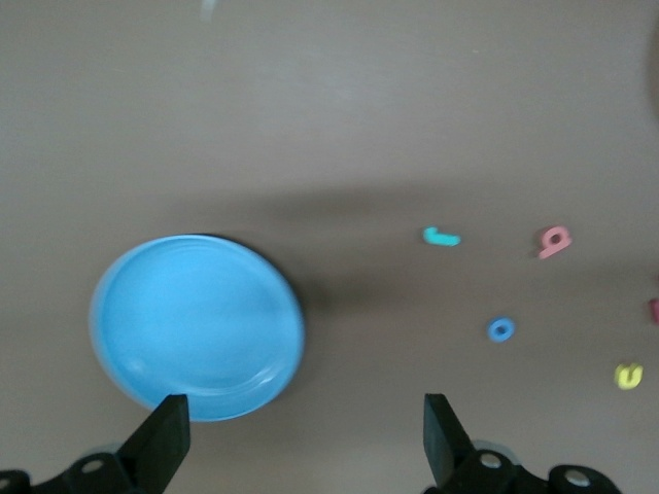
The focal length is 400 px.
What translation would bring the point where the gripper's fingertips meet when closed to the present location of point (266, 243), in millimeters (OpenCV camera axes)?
(-54, -70, 225)

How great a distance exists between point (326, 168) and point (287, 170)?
3.6 centimetres

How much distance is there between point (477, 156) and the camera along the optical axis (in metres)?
0.37

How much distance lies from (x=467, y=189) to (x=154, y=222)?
0.30m

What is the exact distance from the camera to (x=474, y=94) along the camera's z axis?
14.05 inches

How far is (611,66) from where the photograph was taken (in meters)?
0.35

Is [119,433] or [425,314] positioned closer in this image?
[425,314]

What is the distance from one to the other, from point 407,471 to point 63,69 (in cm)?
53.8

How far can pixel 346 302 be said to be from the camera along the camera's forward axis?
408 mm

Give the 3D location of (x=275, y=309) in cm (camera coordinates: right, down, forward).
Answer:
(-5.7, 5.7, 39.7)

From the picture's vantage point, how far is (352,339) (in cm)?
41.8

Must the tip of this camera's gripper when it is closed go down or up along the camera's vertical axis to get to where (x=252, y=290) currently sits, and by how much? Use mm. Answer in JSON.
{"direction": "up", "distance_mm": 24}

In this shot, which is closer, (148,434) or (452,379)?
(148,434)

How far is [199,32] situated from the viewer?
1.106 feet

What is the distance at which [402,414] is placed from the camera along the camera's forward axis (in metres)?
0.44

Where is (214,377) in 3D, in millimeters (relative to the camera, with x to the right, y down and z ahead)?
(-124, 132, 418)

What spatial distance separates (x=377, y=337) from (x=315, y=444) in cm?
14.9

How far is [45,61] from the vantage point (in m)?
0.34

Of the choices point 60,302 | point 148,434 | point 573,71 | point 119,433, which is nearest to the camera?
point 148,434

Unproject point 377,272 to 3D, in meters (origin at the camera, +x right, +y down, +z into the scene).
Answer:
(0.045, 0.021, 0.400)

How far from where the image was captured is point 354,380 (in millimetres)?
431

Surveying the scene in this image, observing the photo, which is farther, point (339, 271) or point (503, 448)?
point (503, 448)

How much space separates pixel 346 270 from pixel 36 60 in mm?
329

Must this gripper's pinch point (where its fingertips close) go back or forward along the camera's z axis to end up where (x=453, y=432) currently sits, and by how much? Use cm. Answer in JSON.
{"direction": "back", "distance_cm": 4.5}

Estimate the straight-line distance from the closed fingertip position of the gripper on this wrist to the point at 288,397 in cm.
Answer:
29.0

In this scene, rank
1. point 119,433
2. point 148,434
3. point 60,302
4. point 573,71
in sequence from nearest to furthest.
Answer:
point 148,434, point 573,71, point 60,302, point 119,433

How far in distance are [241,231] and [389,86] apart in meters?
0.19
